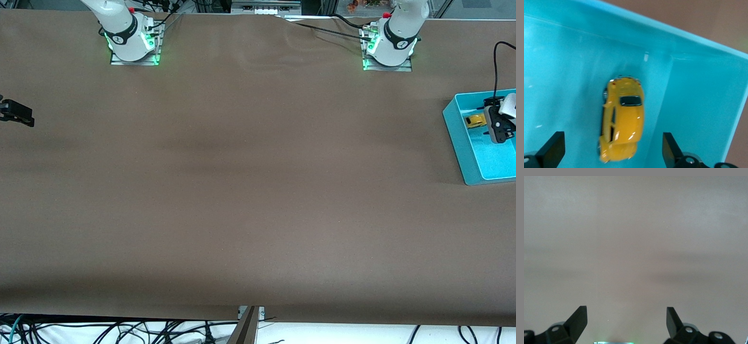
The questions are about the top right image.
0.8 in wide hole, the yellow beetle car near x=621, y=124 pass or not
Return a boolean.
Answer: false
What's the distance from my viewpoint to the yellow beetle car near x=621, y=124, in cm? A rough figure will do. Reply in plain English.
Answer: In camera coordinates, the yellow beetle car near x=621, y=124 has a depth of 17 cm.
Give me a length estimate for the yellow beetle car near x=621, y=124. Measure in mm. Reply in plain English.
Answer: Physically, the yellow beetle car near x=621, y=124 is about 99 mm in length.
